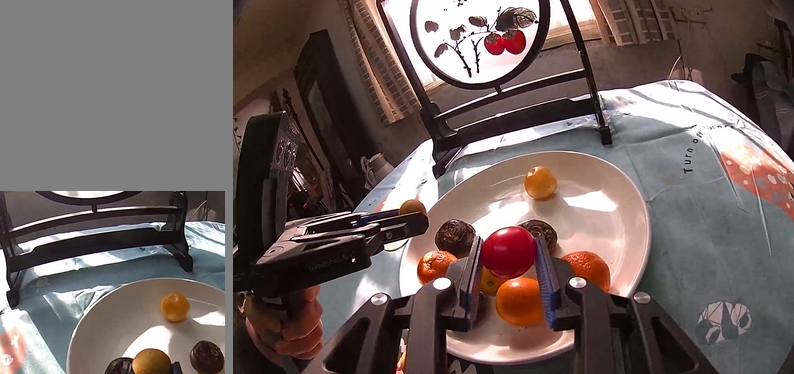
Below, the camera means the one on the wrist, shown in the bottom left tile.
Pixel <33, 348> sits 0.226m from the camera.
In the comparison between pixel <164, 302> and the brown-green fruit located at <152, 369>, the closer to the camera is the brown-green fruit located at <152, 369>.
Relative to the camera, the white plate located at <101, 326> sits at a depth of 0.226m.
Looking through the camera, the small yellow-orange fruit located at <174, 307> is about 0.229m away.
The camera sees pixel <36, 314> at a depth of 0.270m.
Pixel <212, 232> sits 0.508m from the camera.
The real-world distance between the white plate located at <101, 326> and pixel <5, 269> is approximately 0.322m.
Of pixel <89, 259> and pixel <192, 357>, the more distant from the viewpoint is pixel <89, 259>.
